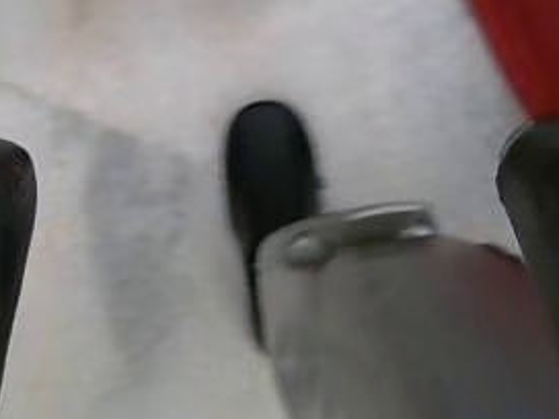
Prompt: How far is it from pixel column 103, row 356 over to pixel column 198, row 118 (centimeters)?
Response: Roughly 19 centimeters.

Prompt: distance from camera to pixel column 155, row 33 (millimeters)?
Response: Roughly 607 millimeters.

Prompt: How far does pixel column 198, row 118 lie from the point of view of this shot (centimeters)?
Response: Roughly 61 centimeters.

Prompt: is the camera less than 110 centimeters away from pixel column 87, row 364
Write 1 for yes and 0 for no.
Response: 1

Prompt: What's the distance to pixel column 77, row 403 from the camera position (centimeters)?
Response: Roughly 64 centimeters.

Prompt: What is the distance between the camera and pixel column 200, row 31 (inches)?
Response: Roughly 24 inches.

